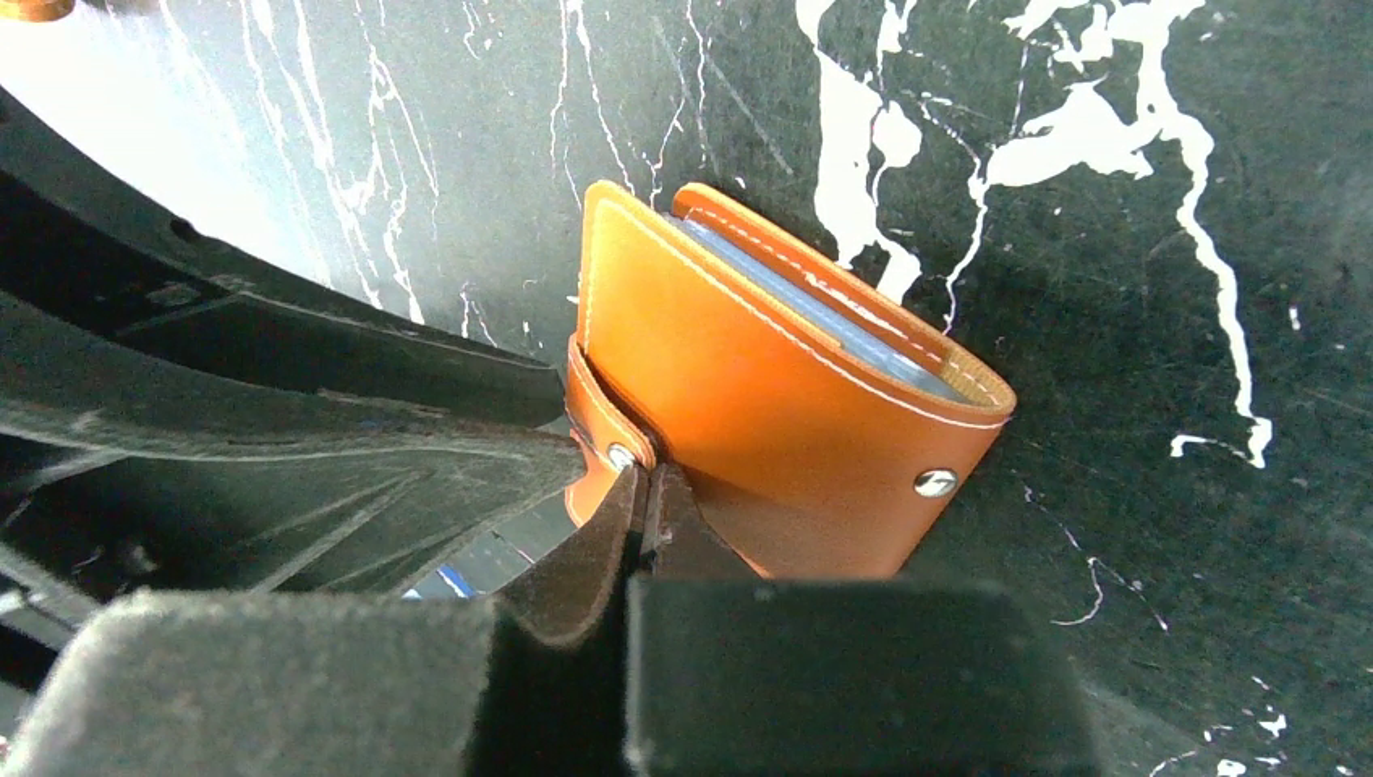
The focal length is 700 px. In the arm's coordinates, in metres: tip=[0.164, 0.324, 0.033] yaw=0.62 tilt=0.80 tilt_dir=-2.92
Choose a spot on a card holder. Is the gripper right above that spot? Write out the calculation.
Card holder: at (735, 379)
Where the gripper would land: (714, 435)
Offset right in the picture ~ 0.018 m
Offset up in the picture ~ 0.031 m
Picture right, in the arm's axes = (cos(yaw), sin(yaw)) = (cos(0.62), sin(0.62)) = (0.814, 0.581)
Picture up, in the arm's axes = (-sin(yaw), cos(yaw)) = (-0.581, 0.814)
Move = offset right * picture right + offset up * picture up = 0.018 * (0.814, 0.581) + 0.031 * (-0.581, 0.814) = (-0.003, 0.036) m
New position = tip + move = (0.164, 0.324) + (-0.003, 0.036) = (0.161, 0.360) m
Distance to move = sqrt((-0.003)**2 + 0.036**2) = 0.036 m
Lined up (within 0.02 m)? 0.036 >= 0.02, so no
